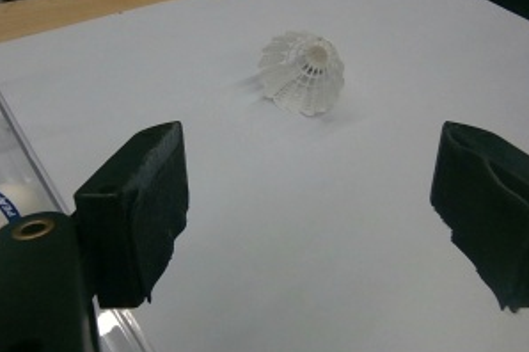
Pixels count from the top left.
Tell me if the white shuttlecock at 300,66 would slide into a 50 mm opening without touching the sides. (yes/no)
No.
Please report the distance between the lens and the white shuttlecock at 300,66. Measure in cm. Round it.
28
